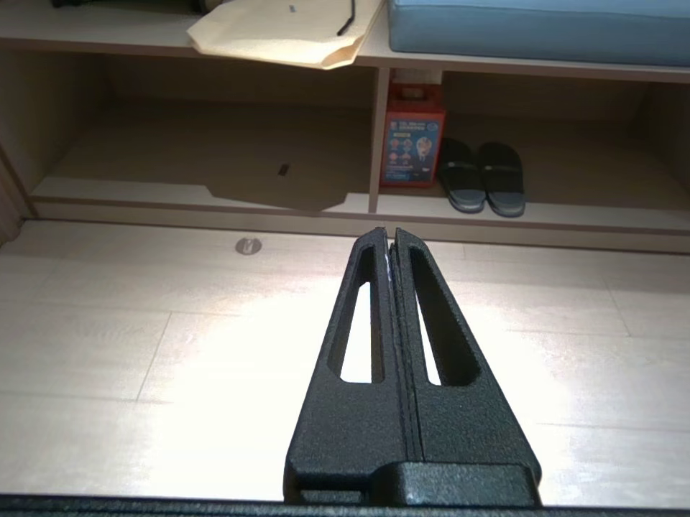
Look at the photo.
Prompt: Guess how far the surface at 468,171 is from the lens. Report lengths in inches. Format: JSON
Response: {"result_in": 44.1}

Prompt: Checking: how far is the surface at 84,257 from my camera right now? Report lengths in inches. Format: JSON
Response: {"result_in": 40.5}

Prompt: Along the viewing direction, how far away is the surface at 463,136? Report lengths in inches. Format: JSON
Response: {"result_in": 50.7}

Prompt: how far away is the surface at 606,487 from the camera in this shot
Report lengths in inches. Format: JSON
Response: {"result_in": 28.0}

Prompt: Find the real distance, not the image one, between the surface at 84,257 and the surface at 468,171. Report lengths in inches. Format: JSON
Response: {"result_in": 35.4}

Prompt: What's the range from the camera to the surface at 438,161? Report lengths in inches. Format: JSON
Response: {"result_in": 45.3}

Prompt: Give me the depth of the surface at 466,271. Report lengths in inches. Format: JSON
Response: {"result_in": 40.8}

